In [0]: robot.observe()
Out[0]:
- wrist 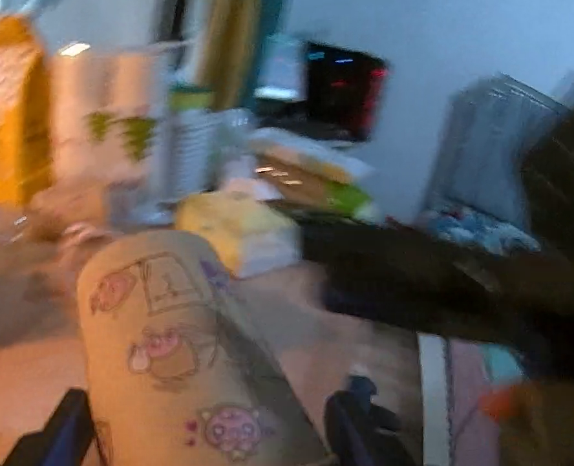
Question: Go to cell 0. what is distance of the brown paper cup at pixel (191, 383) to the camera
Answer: 0.08 m

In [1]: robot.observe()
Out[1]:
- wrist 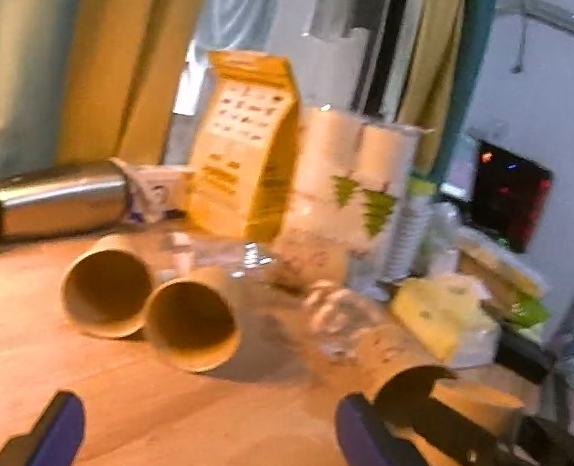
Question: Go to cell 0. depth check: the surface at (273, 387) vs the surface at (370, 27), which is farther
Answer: the surface at (370, 27)

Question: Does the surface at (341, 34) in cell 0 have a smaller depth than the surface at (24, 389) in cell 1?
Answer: no

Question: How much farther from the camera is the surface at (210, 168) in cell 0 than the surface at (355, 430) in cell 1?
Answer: 0.49 m

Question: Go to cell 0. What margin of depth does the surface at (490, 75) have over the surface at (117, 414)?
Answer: 1.92 m

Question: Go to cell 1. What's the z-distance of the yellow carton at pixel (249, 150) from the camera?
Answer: 0.50 m

